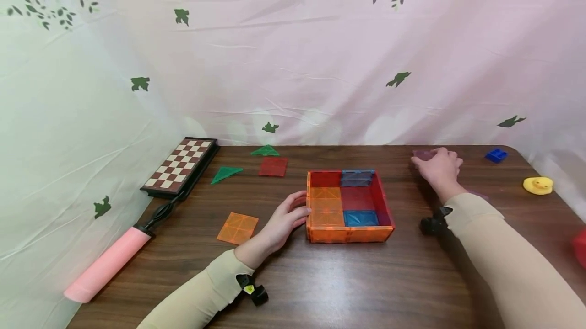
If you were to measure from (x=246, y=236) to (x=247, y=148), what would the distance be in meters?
0.33

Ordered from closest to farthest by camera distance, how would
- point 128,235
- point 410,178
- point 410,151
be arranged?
point 128,235
point 410,178
point 410,151

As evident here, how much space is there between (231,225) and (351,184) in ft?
1.03

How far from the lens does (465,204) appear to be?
15.00 inches

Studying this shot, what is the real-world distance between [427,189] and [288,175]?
1.156 feet

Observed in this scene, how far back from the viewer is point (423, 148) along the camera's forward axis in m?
0.63

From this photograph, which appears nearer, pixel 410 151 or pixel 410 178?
pixel 410 178

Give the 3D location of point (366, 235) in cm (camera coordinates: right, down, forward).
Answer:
(14.9, 15.4, 40.9)

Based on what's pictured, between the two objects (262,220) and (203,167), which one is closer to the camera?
(262,220)

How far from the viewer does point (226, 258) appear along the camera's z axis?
37.3 centimetres

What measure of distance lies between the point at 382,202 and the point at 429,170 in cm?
14.3

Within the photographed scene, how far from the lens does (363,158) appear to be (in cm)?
61.6

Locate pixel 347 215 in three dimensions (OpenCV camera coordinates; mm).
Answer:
(136, 132, 494)

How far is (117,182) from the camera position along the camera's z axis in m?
0.49

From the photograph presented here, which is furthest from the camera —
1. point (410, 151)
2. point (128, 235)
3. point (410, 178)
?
point (410, 151)

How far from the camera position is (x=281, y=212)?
41.8 cm

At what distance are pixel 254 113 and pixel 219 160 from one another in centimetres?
20.8

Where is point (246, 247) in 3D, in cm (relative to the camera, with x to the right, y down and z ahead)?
(-7.7, 16.4, 37.7)

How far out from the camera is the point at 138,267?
1.485 feet

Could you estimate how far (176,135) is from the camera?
650 mm

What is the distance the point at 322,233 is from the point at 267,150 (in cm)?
35.6

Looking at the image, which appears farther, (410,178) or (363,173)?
(410,178)

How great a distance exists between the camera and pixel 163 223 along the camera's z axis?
526 mm
